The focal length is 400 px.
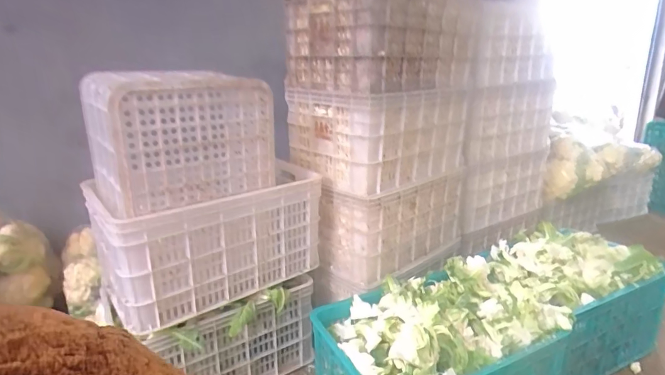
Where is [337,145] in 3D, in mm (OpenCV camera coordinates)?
(13, -112, 1059)

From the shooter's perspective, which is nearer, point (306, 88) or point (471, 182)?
point (306, 88)

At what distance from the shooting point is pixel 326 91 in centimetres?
103.6

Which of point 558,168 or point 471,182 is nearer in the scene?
point 471,182

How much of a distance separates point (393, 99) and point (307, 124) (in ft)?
0.829

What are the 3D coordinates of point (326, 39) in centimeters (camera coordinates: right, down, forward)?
(-1.6, -38.6, 103.6)

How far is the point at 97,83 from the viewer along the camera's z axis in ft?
2.756

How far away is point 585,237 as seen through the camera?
1.239 m

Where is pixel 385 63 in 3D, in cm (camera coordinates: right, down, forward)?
(13.1, -30.5, 97.3)

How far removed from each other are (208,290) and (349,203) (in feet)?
1.372

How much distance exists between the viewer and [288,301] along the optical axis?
1071 millimetres

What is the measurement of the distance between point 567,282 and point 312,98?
828 mm

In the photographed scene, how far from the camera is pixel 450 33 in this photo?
43.64 inches

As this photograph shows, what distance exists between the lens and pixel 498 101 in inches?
54.22

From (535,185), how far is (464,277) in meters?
0.866

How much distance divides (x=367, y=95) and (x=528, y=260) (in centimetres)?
66.7

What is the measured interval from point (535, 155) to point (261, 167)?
3.825 feet

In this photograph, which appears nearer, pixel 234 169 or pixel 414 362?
pixel 414 362

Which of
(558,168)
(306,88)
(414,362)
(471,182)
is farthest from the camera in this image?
(558,168)

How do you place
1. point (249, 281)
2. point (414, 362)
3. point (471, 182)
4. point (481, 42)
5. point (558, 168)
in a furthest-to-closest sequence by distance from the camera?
point (558, 168), point (471, 182), point (481, 42), point (249, 281), point (414, 362)

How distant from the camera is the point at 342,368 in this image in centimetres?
83.4

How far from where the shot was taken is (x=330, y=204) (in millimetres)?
1155

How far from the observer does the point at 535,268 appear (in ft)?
3.652
